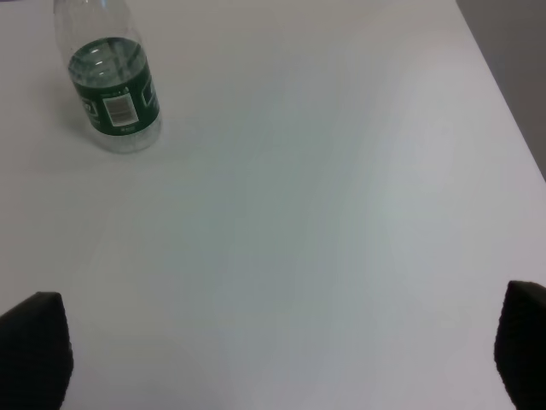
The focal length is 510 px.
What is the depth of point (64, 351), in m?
0.117
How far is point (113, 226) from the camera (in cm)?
39.7
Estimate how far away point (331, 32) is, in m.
0.541
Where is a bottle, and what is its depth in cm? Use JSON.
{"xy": [99, 43], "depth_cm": 37.4}
